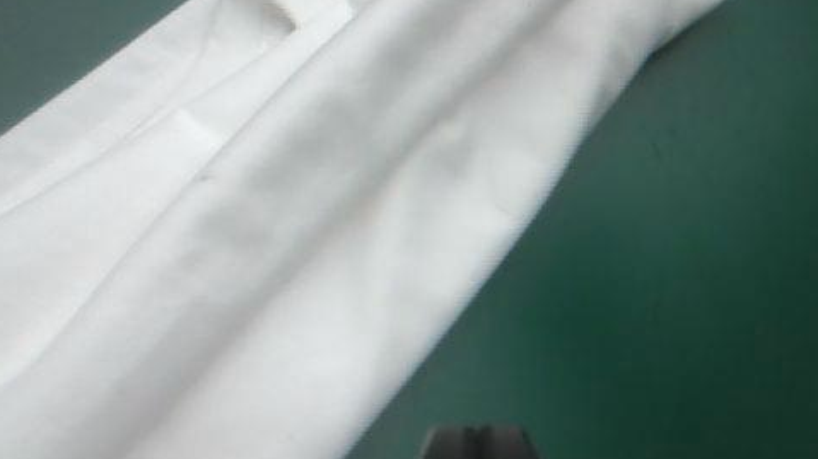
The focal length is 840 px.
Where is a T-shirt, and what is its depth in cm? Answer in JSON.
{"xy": [277, 241], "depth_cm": 27.8}
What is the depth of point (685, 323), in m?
0.330
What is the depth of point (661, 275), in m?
0.332
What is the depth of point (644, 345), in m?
0.320
